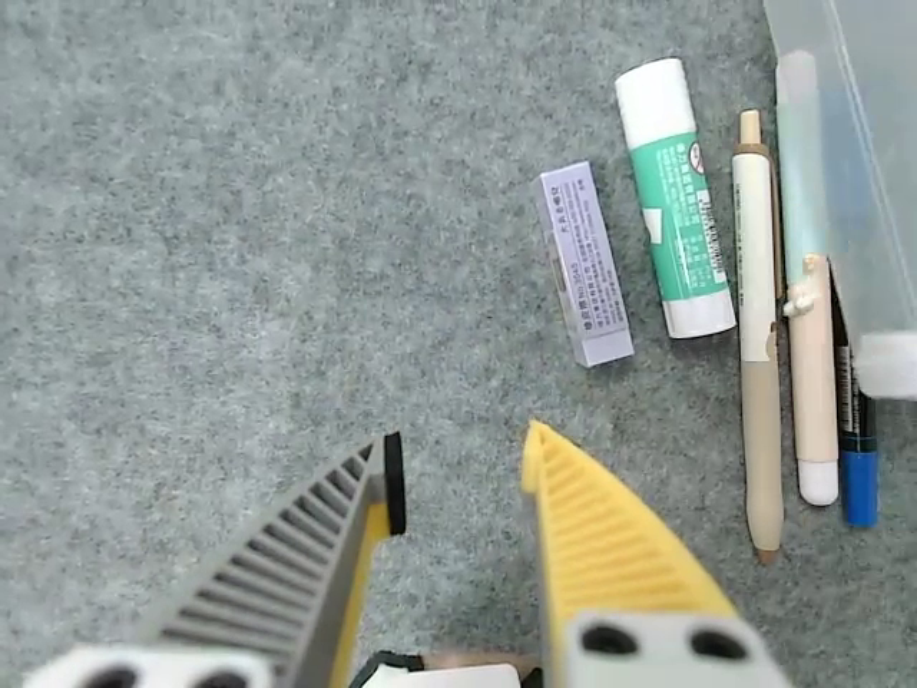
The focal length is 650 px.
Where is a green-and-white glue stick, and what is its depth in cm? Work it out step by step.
Location: (677, 201)
Edges: (646, 65), (704, 336)
Apparent span = √((704 − 646)² + (336 − 65)²) = 277 px
Physical span ≈ 8.0 cm
Depth = focal length × physical span / apparent span = 650 × 8.0 / 277 = 18.8 cm
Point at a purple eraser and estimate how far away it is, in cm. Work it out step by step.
Location: (586, 264)
Edges: (559, 170), (606, 362)
Apparent span = √((606 − 559)² + (362 − 170)²) = 198 px
Physical span ≈ 5.8 cm
Depth = focal length × physical span / apparent span = 650 × 5.8 / 198 = 19.0 cm
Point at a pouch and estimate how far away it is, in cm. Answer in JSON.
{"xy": [860, 129], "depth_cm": 20.4}
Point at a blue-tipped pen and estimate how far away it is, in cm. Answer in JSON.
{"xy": [858, 480], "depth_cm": 20.8}
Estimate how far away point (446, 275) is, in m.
0.21
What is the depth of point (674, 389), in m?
0.21
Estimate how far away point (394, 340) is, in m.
0.21
